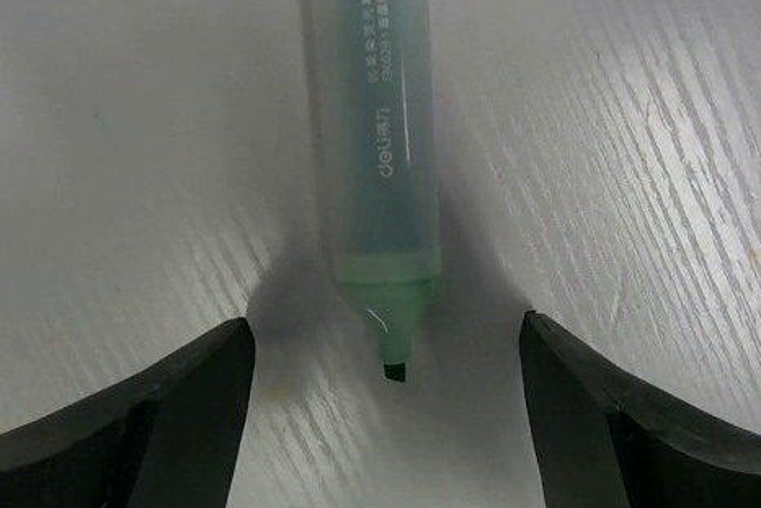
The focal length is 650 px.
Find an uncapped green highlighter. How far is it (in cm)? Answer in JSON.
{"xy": [373, 128], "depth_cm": 14.0}
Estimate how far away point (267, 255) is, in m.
0.15
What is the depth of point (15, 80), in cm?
14.3
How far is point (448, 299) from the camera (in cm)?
14.9
